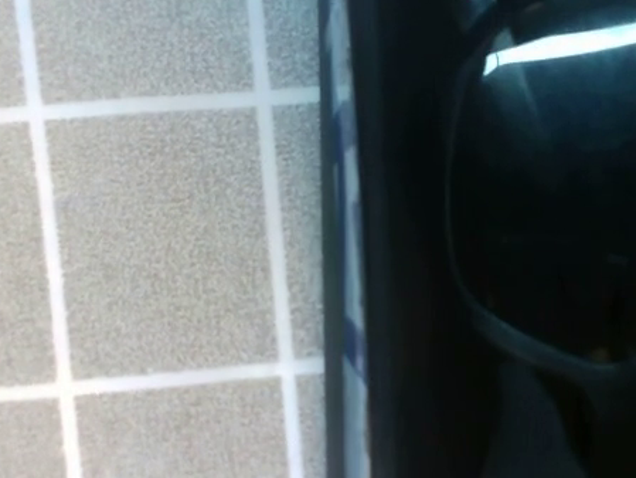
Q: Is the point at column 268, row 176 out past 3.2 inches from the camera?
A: Yes
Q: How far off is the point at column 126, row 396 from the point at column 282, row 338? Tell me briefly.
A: Straight line: 1 inch.
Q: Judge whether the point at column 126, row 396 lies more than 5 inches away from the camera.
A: Yes
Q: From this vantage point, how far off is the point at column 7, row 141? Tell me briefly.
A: Roughly 6 inches from the viewpoint.
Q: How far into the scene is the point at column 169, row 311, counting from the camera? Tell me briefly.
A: Roughly 6 inches.
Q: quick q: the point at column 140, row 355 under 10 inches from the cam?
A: Yes
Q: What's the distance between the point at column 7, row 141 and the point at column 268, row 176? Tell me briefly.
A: I get 2 inches.
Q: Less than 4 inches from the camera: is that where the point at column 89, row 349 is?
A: No
